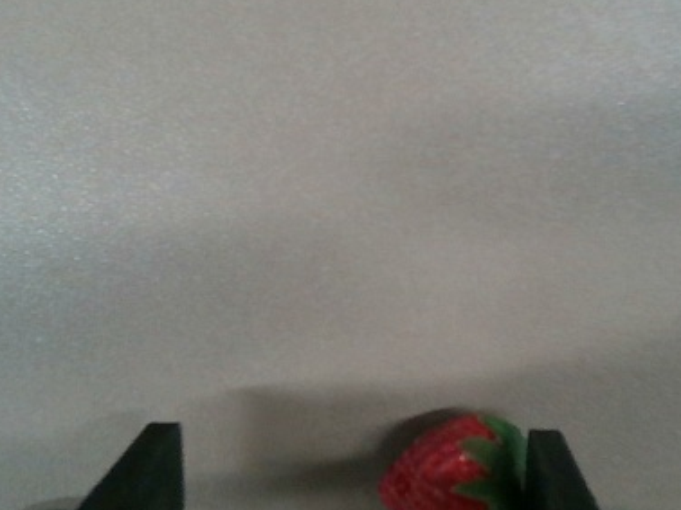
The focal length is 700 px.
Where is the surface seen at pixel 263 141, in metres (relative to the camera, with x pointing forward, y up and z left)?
(0.164, 0.027, 0.018)

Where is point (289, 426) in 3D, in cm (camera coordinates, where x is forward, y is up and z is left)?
(17.2, -4.1, 1.2)

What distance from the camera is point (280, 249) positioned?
16.7cm

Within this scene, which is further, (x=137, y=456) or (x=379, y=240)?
(x=379, y=240)

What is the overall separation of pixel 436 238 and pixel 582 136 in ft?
0.137

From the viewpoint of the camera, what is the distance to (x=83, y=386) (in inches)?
6.87

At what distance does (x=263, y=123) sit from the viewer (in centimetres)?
16.3

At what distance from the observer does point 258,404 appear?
17.2 cm

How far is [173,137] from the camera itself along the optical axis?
0.166 metres

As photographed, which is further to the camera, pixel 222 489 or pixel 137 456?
pixel 222 489

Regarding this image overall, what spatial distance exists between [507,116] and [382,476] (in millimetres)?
90

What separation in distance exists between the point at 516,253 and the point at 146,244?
0.087m

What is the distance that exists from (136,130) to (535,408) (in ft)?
0.378

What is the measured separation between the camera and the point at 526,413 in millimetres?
167

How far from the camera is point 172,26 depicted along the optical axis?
16.3 centimetres

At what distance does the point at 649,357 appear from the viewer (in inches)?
6.41

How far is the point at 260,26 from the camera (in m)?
0.161

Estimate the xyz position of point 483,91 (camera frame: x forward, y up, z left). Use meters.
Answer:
(0.158, 0.038, -0.033)

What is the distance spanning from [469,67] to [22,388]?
131 millimetres

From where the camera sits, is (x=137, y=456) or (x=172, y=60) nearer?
(x=137, y=456)

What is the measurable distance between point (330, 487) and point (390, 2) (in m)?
0.116
